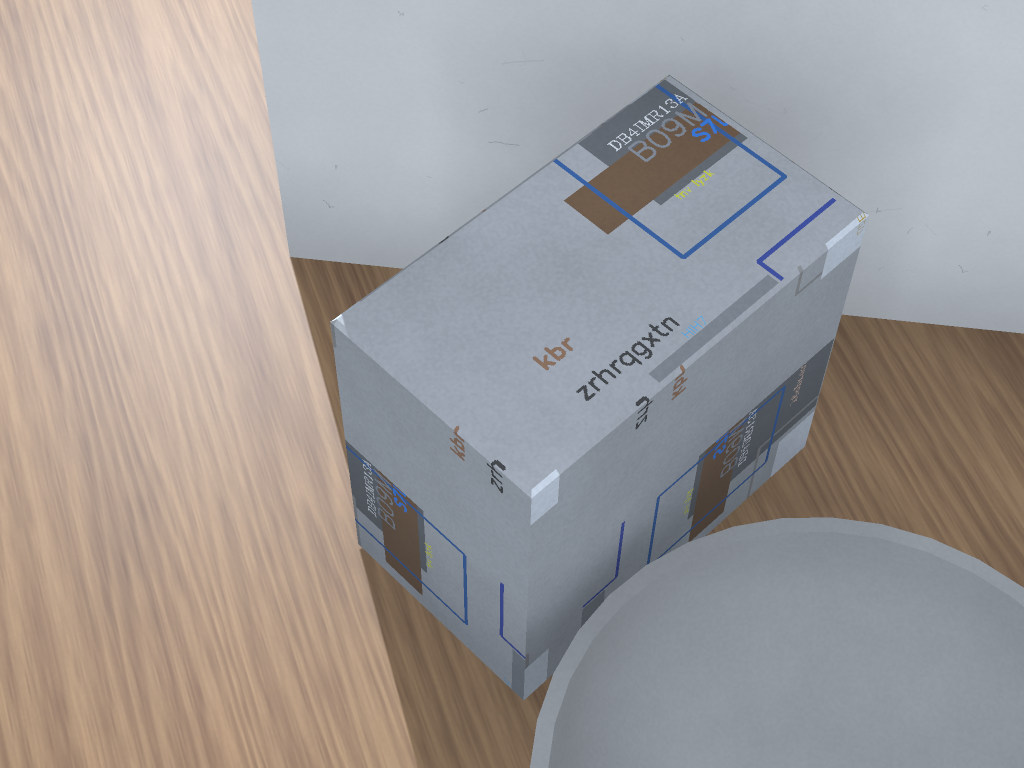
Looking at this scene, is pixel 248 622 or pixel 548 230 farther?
pixel 248 622

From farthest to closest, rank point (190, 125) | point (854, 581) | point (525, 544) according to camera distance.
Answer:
point (190, 125), point (854, 581), point (525, 544)

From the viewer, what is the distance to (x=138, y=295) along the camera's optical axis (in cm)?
37.2

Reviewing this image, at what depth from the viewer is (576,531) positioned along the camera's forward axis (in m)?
0.282

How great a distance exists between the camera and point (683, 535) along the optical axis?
0.327m

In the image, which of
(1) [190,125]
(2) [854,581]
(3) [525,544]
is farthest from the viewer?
(1) [190,125]

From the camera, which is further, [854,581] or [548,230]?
[854,581]

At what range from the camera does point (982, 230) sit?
1.129 ft

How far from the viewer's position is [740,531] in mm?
307

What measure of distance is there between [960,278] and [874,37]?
0.071m

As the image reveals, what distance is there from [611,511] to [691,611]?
0.110ft

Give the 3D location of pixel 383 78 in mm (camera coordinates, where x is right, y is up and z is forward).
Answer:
(-25, 59, 330)

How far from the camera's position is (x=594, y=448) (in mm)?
265

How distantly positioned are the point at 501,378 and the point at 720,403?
0.149 ft

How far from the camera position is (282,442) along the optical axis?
1.152 feet

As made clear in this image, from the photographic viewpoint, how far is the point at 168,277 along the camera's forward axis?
14.78 inches

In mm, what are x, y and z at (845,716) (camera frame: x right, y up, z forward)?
(61, -61, 313)

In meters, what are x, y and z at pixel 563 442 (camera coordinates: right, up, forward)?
(0.008, -0.009, 0.263)

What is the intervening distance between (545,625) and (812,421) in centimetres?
8.6

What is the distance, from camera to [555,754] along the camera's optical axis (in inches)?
11.25

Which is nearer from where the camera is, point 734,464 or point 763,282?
point 763,282

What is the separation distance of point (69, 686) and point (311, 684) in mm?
45

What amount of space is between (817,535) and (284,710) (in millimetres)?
103
